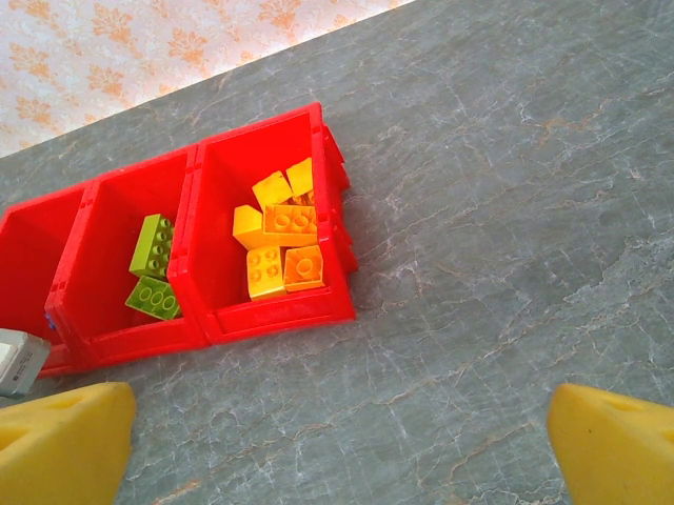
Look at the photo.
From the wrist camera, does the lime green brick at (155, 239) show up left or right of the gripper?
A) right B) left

B

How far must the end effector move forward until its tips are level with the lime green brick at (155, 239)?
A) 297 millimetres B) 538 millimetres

A

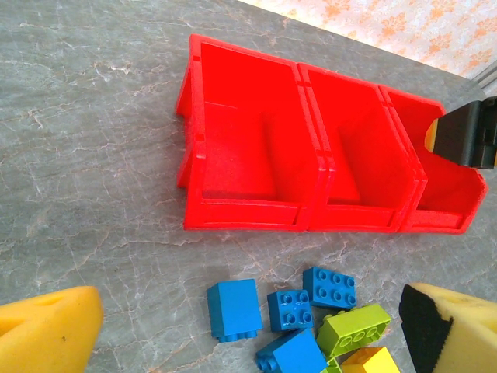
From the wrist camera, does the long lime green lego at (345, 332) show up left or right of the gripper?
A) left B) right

B

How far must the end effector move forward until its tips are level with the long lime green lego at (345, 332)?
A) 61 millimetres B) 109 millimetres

B

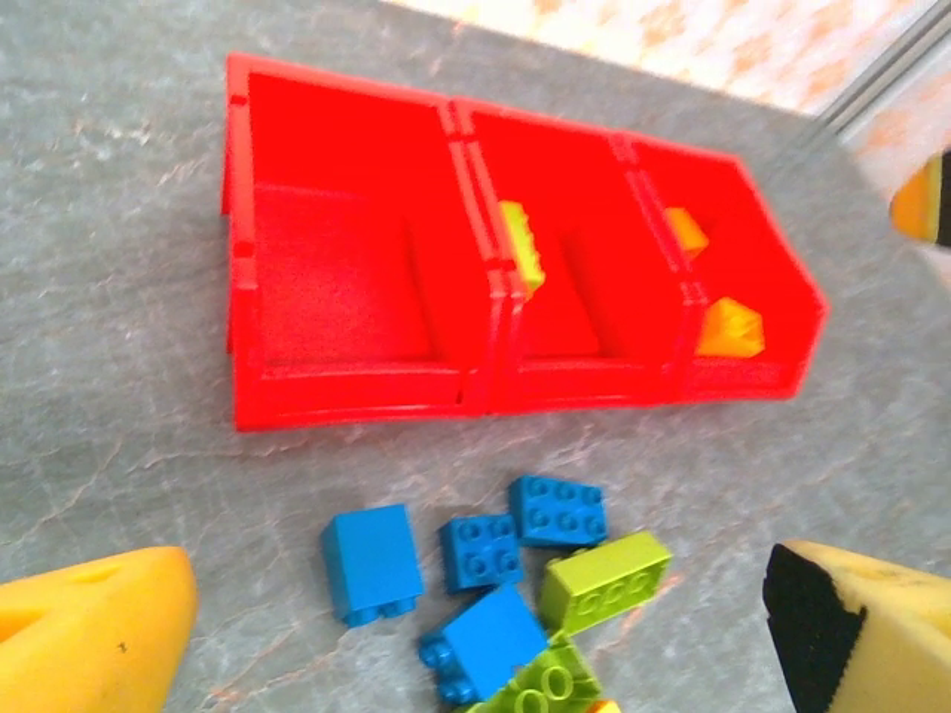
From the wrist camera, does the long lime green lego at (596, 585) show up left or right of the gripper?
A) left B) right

B

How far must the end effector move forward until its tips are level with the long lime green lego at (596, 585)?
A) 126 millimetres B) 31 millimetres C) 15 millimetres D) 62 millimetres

A

